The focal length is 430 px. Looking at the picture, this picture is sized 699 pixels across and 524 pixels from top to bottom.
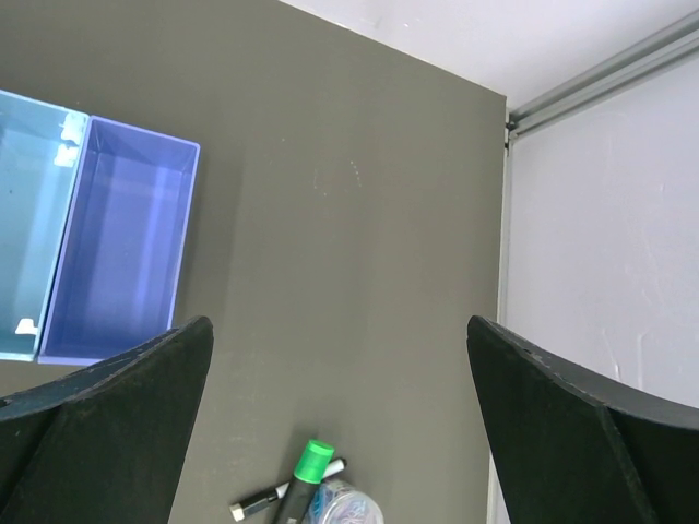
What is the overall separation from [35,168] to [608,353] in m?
0.560

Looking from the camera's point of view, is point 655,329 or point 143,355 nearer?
point 143,355

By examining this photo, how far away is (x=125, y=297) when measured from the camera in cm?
35.1

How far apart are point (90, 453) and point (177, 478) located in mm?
48

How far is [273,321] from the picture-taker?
404 mm

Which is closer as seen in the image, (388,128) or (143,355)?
(143,355)

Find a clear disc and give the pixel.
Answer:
(350, 508)

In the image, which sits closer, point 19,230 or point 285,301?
point 19,230

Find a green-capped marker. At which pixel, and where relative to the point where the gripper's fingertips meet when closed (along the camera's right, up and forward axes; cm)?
(303, 475), offset (-3.7, -16.3, 22.3)

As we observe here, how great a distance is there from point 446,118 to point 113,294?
40.8 cm

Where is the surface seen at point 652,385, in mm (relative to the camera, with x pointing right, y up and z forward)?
(291, -115, 405)

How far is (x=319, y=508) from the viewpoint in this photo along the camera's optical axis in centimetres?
37.5

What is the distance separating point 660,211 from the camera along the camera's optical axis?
1.387 ft

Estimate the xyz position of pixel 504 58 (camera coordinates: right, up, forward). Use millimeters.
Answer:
(181, 242, 496)

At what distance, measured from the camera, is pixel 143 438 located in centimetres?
9.8

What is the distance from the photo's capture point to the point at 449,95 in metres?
0.525

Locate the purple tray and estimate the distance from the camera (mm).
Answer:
(119, 250), 353 mm

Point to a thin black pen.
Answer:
[262, 500]

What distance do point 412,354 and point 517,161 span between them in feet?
1.077

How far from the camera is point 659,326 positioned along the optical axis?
16.07 inches

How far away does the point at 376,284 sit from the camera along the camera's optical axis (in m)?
0.455
